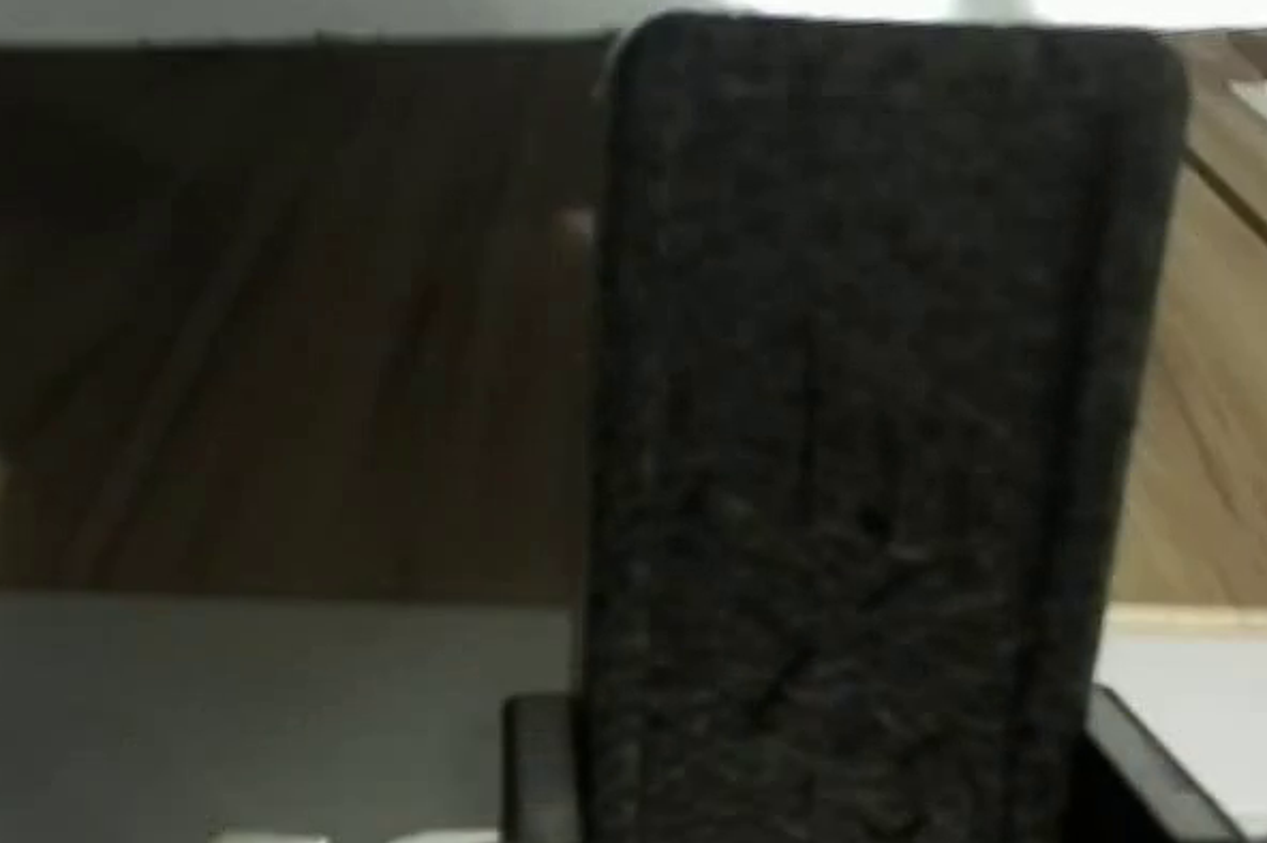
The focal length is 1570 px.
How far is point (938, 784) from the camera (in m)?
0.155
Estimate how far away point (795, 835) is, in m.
0.158
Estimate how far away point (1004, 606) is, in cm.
15.0
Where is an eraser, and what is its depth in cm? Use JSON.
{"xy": [891, 283], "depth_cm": 14.2}
